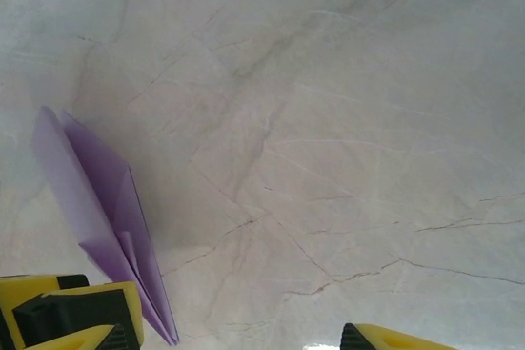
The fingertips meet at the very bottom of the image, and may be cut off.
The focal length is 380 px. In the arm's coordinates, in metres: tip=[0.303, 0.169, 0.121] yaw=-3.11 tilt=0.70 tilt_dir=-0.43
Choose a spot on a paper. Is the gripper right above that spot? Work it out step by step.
Paper: pixel (90, 179)
Going straight down, the gripper lands at: (370, 243)
Error right in the image ≈ -0.231 m
Error up in the image ≈ 0.018 m
Image right, in the arm's axes = (cos(yaw), sin(yaw)) = (cos(-3.11), sin(-3.11)) = (-1.000, -0.032)
Image up, in the arm's axes = (-sin(yaw), cos(yaw)) = (0.032, -1.000)
Move = error right · image right + error up · image up = -0.231 · (-1.000, -0.032) + 0.018 · (0.032, -1.000) = (0.232, -0.011) m
New position = tip + move = (0.303, 0.169) + (0.232, -0.011) = (0.535, 0.158) m
Length of the move = √(0.232² + (-0.011)²) = 0.232 m
Lined up (within 0.02 m)? 0.232 ≥ 0.02, so no
